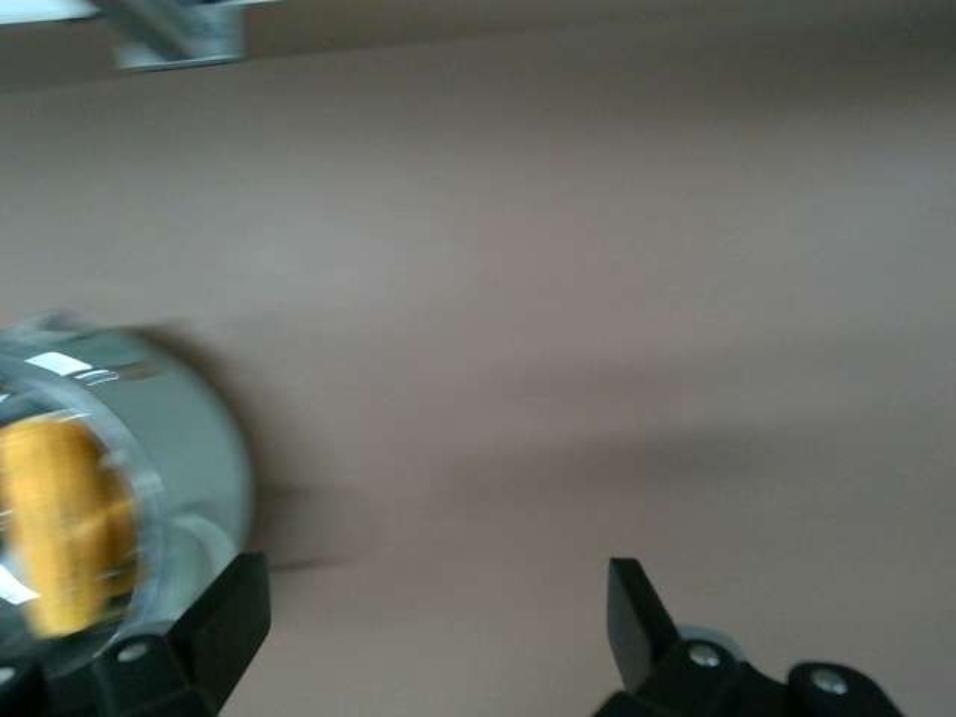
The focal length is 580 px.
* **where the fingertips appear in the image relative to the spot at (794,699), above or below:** above
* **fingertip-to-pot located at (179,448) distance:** 28 centimetres
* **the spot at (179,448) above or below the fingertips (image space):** above
